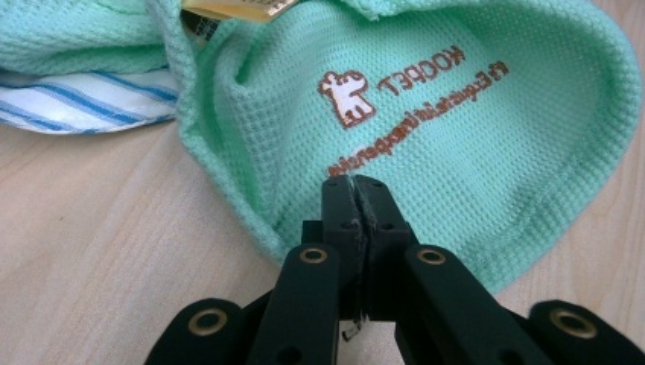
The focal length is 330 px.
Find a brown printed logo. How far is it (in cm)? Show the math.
Location: (343, 87)
Edges: (333, 71), (366, 119)
Size in the image = sqrt((366 - 333)**2 + (119 - 71)**2) = 58 px
Physical size ~ 2.1 cm
Distance = focal length * physical size / size in the image = 330 * 2.1 / 58 = 11.9 cm
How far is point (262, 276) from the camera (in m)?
0.101
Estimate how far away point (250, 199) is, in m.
0.096
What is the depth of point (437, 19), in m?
0.136
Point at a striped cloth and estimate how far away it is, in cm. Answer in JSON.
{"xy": [88, 102], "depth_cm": 11.6}
